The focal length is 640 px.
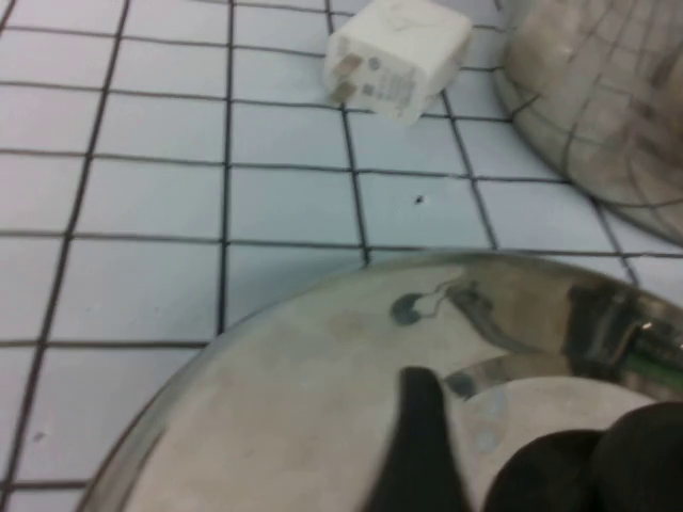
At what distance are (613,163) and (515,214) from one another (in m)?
0.04

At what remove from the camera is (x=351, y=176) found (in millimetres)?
238

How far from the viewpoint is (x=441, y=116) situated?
276 millimetres

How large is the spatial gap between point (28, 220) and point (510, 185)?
0.17m

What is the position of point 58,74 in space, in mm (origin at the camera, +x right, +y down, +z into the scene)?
(-108, -74, 251)

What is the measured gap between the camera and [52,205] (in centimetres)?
20.3

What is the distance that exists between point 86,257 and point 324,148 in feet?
0.32

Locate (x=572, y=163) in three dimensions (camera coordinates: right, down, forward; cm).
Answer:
(9.2, -4.0, 25.5)

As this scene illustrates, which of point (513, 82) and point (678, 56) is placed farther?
point (513, 82)

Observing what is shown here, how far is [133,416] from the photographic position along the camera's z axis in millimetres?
159

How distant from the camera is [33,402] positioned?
157 millimetres

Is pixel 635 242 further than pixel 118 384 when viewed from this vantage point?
Yes

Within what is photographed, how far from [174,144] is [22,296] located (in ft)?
0.27

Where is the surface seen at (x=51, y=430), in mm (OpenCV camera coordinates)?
(-67, 39, 153)

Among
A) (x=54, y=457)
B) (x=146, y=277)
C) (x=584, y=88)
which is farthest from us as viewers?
(x=584, y=88)

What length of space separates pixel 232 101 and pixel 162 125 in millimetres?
32

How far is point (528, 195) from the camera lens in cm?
24.9

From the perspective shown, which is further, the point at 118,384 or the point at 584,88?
the point at 584,88

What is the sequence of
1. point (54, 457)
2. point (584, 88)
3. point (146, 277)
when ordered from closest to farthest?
point (54, 457)
point (146, 277)
point (584, 88)

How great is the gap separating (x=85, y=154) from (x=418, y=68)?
0.412ft

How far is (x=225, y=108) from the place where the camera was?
0.835 ft

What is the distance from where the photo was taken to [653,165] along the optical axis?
0.759 feet

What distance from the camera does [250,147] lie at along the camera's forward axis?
0.24 metres
